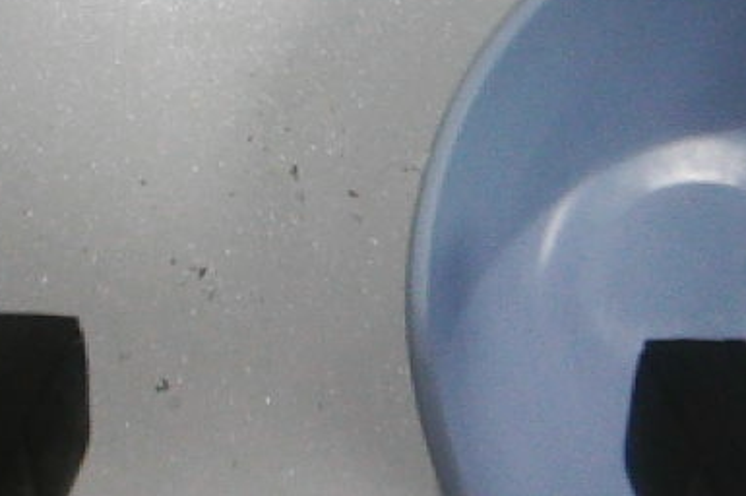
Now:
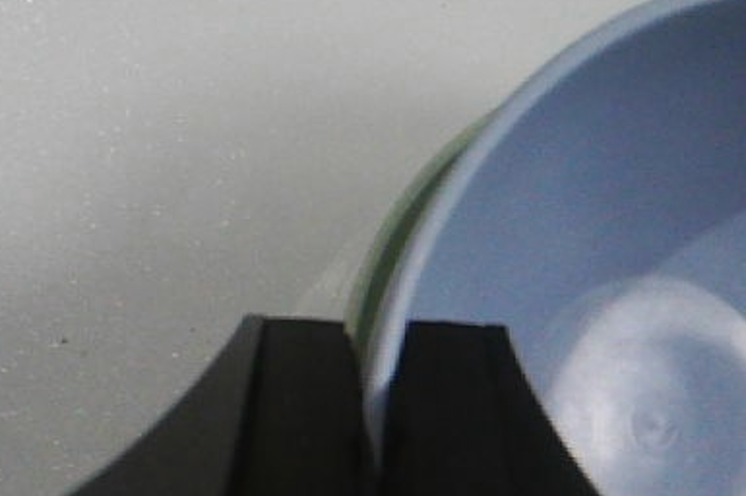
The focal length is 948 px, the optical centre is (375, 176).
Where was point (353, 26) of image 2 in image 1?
out of view
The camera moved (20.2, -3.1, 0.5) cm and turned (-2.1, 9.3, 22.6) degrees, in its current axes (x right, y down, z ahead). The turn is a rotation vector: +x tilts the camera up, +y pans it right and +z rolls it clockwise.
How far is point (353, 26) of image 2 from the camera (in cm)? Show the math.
Match in image 1: out of view, so can't triangulate
Depth by eye ≈ 24.4 cm
